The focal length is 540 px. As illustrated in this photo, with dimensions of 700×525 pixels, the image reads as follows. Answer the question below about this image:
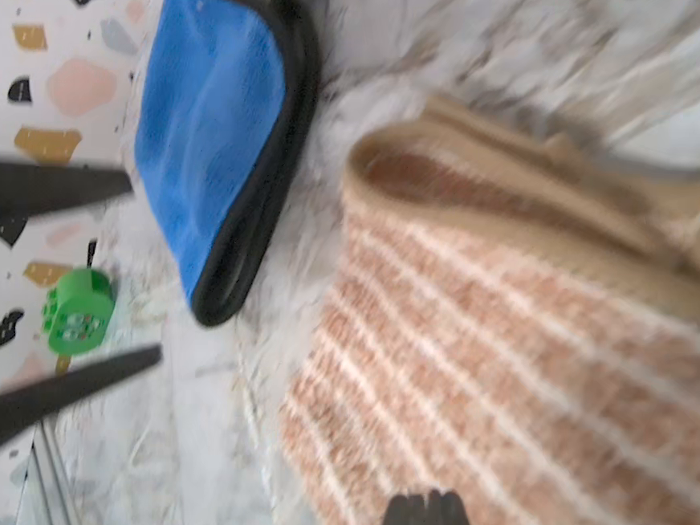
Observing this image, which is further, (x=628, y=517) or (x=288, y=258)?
(x=288, y=258)

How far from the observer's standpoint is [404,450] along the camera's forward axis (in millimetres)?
178

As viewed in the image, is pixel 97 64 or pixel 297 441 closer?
pixel 297 441

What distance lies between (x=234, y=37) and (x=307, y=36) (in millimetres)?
53

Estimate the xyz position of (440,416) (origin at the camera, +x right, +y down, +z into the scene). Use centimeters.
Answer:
(2.9, 4.3, 16.8)

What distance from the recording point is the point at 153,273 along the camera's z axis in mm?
409

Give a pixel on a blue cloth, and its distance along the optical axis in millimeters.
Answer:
[210, 111], 296 millimeters

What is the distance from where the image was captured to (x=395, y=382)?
0.603 feet

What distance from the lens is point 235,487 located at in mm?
268

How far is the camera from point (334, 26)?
0.818 ft

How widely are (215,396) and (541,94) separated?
22.3cm

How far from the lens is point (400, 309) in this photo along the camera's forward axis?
0.186 meters

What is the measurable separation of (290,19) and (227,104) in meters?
0.051

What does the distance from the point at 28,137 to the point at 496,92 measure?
0.554 meters

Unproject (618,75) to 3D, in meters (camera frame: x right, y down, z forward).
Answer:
(0.070, -0.045, 0.128)

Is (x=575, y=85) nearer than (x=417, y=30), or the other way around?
(x=575, y=85)

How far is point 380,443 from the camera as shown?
0.613ft

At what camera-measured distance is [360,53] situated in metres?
0.229
